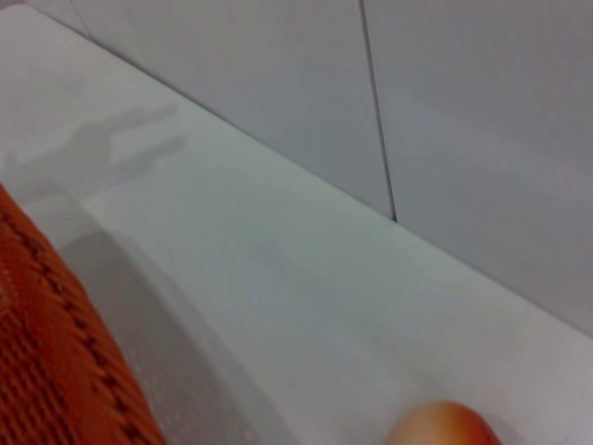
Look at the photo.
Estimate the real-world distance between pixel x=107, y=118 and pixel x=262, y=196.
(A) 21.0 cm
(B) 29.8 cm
A
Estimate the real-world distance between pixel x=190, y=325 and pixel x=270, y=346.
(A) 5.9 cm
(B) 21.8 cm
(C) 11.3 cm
A
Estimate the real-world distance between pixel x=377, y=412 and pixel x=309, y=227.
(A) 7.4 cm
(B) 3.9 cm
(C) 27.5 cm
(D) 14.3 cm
D
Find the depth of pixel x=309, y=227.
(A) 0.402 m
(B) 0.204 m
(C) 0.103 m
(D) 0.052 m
A
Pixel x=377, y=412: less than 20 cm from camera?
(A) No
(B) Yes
A
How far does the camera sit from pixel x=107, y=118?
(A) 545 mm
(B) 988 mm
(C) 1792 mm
A
